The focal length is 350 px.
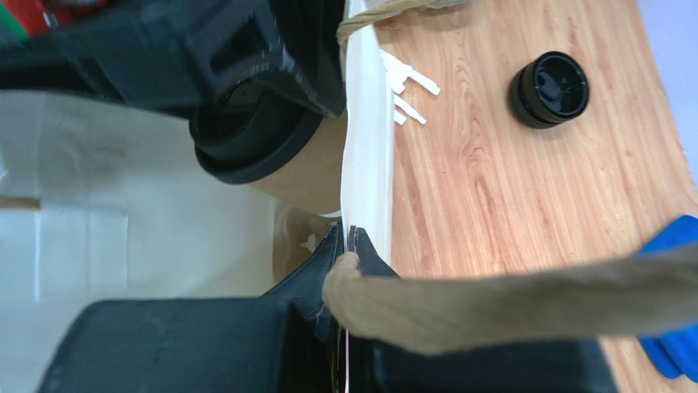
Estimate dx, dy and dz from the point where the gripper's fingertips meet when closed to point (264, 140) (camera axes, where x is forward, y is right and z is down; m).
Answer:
(0.010, -0.036, -0.042)

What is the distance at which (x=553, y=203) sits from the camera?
18.78 inches

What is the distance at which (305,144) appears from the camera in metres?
0.166

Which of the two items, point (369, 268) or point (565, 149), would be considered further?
point (565, 149)

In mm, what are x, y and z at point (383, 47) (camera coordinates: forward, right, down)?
(466, 51, -197)

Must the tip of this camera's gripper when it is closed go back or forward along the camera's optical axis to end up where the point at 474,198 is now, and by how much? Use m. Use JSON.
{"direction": "forward", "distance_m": 0.309}

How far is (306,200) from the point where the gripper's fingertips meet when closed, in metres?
0.069

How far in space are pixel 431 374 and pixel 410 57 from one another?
492mm

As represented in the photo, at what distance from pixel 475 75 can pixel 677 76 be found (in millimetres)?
315

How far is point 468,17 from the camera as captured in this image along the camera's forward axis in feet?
1.628

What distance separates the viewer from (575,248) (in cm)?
47.3

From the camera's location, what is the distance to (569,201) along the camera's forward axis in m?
0.482

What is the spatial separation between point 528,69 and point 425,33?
14.2 centimetres

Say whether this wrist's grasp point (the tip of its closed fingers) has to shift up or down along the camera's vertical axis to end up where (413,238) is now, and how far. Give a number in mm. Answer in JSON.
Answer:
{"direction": "down", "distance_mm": 36}

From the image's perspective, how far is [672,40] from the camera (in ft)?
1.697

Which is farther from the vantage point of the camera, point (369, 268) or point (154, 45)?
point (369, 268)

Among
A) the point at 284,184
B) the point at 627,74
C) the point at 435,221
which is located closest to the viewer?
the point at 284,184

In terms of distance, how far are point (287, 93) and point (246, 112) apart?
0.139ft

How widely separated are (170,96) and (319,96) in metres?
0.077

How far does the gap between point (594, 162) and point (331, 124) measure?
0.489 metres

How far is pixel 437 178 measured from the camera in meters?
0.453

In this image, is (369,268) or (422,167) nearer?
(369,268)

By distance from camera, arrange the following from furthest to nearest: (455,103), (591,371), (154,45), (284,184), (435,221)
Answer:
(455,103) > (435,221) > (284,184) > (154,45) > (591,371)

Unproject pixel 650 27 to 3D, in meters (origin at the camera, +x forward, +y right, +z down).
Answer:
(0.542, 0.476, -0.260)

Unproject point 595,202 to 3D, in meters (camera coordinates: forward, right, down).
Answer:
(0.489, 0.352, 0.010)

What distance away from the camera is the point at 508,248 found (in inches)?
17.97

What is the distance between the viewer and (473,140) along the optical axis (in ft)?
1.543
